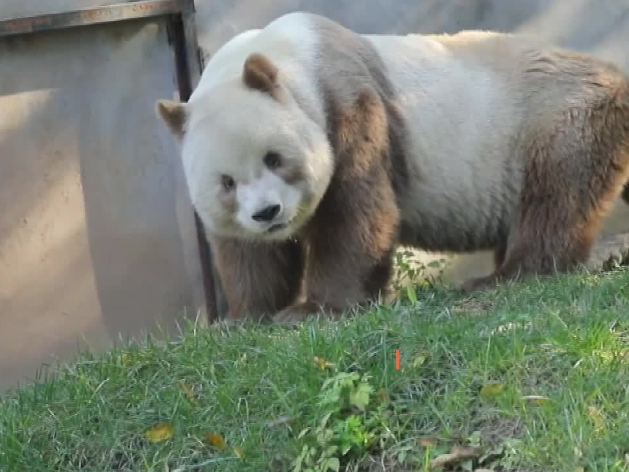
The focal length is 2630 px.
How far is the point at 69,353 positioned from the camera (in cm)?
1454

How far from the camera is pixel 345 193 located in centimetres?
1235

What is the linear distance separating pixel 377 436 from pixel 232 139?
284 cm

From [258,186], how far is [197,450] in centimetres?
219

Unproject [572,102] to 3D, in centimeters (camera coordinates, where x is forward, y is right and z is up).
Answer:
(1337, 131, 68)

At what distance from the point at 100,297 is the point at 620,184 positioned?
3035 millimetres

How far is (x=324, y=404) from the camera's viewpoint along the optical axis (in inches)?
365

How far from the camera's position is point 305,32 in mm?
12841

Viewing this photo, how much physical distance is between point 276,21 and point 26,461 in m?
3.97

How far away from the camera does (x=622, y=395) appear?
8.48 metres

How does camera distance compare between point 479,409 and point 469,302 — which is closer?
point 479,409

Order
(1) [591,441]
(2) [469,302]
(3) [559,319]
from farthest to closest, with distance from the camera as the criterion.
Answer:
(2) [469,302]
(3) [559,319]
(1) [591,441]

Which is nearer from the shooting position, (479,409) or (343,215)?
(479,409)

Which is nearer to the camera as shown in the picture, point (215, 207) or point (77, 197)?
point (215, 207)

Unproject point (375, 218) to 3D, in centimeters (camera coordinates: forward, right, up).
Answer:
(1244, 29, 8)

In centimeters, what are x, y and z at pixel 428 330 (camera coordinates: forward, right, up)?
(993, 43, -36)

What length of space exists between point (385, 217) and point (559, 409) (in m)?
4.09

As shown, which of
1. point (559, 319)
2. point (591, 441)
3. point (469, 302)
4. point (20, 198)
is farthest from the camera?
point (20, 198)

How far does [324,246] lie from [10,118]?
8.65ft

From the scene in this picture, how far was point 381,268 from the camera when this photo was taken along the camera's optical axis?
12604mm

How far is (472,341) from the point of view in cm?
957

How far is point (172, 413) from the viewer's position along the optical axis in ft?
33.0

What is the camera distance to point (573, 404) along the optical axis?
845 centimetres
